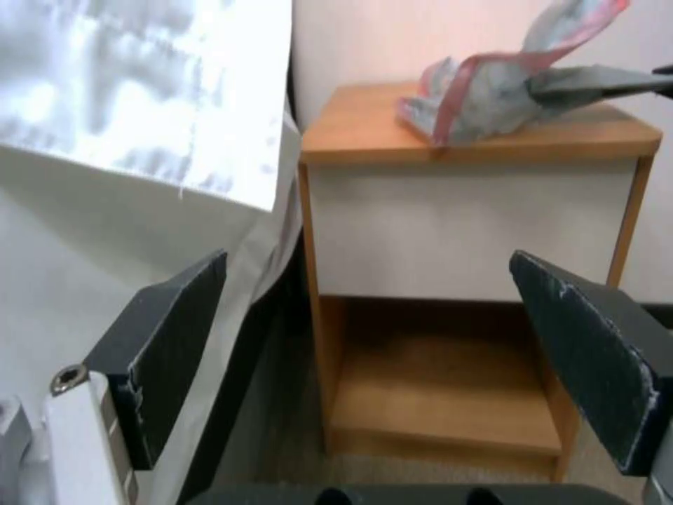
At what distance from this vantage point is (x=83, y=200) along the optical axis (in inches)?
6.45

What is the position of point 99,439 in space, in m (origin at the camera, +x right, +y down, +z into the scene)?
(-0.042, 0.025, 0.060)

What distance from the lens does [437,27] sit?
0.627 meters

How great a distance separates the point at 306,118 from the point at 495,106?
0.459 metres

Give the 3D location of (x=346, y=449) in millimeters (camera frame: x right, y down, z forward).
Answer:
(15, 266, 619)

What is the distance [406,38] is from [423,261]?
37.1 centimetres

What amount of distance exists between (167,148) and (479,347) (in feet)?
2.152

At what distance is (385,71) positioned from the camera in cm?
66.7

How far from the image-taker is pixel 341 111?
0.528 m

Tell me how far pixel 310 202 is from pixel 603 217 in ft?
1.100

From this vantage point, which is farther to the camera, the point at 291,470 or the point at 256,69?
the point at 291,470

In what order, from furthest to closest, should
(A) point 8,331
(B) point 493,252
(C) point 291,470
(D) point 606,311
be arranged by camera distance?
(C) point 291,470
(B) point 493,252
(A) point 8,331
(D) point 606,311

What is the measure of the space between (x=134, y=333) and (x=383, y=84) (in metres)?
0.647

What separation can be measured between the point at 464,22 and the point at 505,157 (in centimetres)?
35.8

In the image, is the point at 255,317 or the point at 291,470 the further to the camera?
the point at 291,470

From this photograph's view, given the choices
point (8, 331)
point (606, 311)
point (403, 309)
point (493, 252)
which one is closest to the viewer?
point (606, 311)

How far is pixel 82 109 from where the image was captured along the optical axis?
0.140 meters

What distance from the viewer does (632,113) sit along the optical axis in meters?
0.623

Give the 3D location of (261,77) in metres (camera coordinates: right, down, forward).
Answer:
(-0.033, -0.057, 0.148)

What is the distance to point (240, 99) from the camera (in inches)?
5.97

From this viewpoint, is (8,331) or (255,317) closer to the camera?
(8,331)

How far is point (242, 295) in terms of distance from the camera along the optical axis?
286mm

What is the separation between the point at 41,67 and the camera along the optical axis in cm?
13.4
